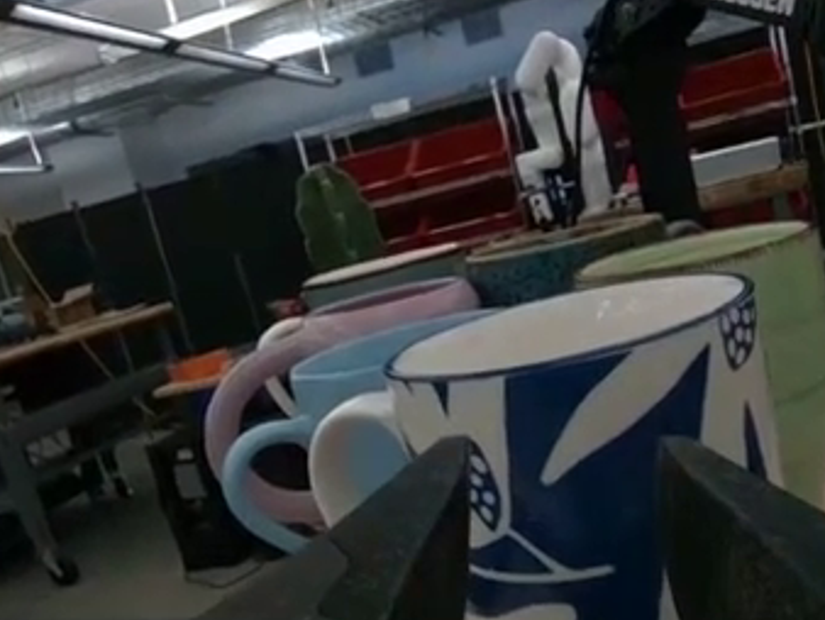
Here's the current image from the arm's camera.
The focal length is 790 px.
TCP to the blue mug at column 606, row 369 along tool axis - 1.4 in.
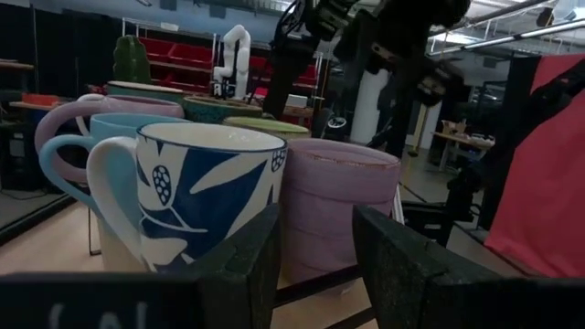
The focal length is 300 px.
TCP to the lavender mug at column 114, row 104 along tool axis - 7.7 in.
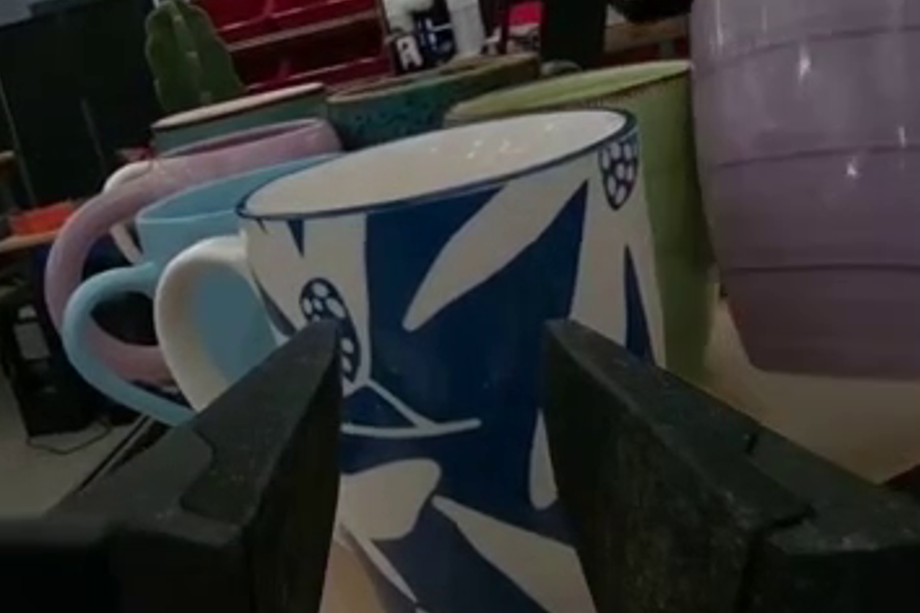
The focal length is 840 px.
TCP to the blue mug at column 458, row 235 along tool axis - 1.3 in.
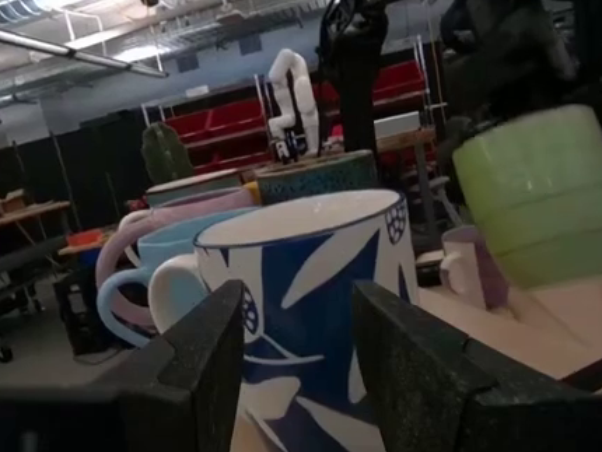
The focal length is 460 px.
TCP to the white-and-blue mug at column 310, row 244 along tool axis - 1.4 in.
